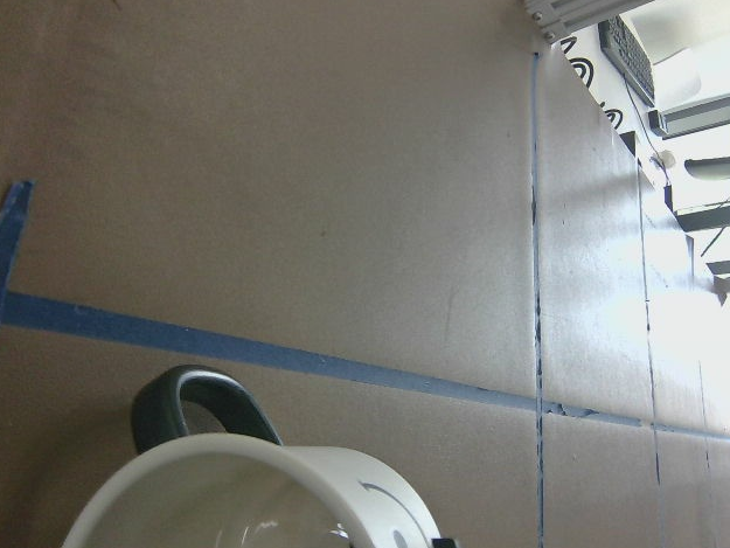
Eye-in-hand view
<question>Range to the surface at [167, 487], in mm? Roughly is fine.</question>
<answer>154</answer>
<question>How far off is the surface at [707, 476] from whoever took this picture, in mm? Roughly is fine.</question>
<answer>949</answer>
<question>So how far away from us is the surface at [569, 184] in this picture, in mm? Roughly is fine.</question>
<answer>570</answer>
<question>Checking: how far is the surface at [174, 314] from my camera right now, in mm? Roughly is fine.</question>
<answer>205</answer>
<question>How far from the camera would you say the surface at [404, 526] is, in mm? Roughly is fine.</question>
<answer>174</answer>
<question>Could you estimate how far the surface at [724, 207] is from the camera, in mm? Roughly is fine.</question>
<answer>1153</answer>
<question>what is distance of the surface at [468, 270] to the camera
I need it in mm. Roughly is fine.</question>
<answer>383</answer>
